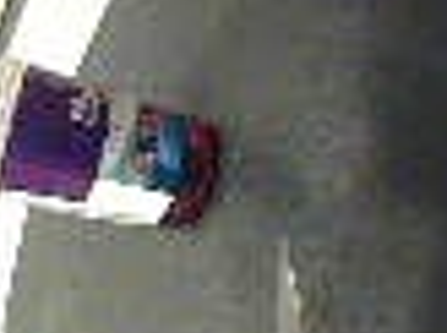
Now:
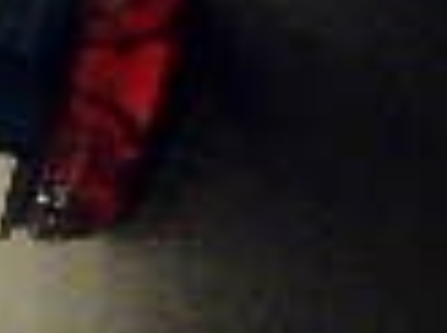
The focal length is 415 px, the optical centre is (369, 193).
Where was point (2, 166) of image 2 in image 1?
[168, 198]
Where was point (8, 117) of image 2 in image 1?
[172, 185]
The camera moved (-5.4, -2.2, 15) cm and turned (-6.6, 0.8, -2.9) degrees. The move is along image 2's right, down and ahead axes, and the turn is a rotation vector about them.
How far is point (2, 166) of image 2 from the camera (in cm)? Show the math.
Same point in image 1: (168, 198)
Lens distortion: too large to triangulate
Depth ≈ 4.5 cm
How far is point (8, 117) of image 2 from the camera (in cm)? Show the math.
Same point in image 1: (172, 185)
Lens distortion: too large to triangulate
Depth ≈ 4.2 cm
